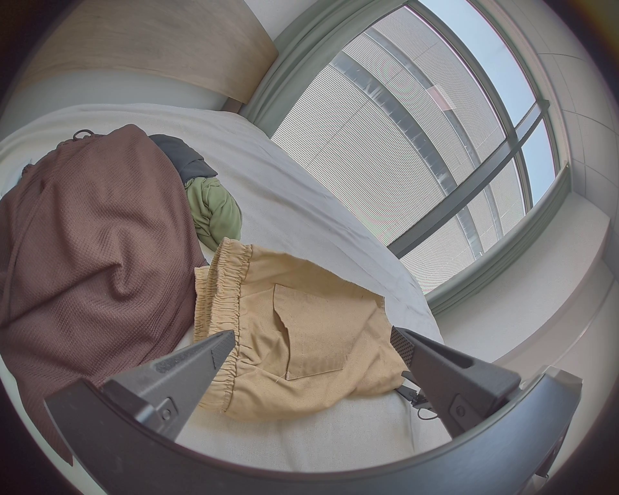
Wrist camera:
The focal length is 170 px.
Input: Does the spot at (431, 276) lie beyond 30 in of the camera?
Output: Yes.
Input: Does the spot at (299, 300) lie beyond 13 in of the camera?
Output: No.
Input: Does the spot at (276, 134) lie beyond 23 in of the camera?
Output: Yes.
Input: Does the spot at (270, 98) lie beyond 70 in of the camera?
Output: No.
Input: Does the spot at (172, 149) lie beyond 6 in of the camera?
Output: Yes.
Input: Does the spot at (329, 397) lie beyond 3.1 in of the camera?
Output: Yes.
